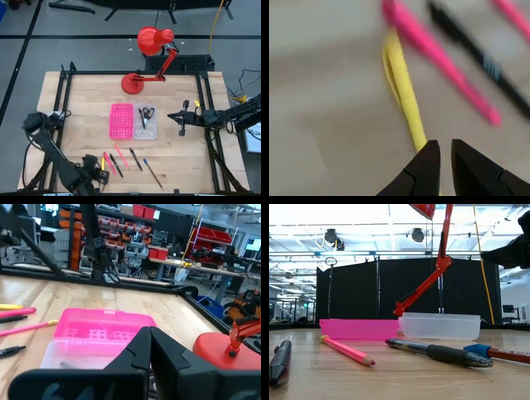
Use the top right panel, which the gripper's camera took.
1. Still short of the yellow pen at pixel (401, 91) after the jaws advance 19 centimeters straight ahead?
No.
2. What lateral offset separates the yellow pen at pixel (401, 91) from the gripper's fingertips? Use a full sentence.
The horizontal offset in the image from the tool tip to the yellow pen at pixel (401, 91) is 26 millimeters left.
